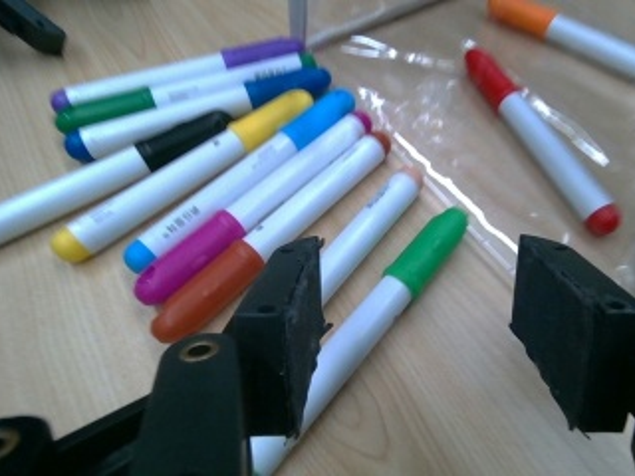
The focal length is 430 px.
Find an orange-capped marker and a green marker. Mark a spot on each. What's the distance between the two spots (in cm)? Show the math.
Orange-capped marker: pixel (195, 304), depth ≈ 16.0 cm
Green marker: pixel (133, 102), depth ≈ 21.7 cm
Offset across the image ≈ 10.9 cm
Depth offset = 21.7 - 16.0 = 5.7 cm
Total distance = √(offset across the image² + depth offset²) = √(10.9² + 5.7²) = 12.3 cm
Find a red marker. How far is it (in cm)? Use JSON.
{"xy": [588, 199], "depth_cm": 19.7}
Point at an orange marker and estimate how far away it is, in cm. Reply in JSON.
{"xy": [532, 20], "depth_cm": 28.2}
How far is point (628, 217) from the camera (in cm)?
20.9
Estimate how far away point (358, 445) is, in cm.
15.0
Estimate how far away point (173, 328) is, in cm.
15.7
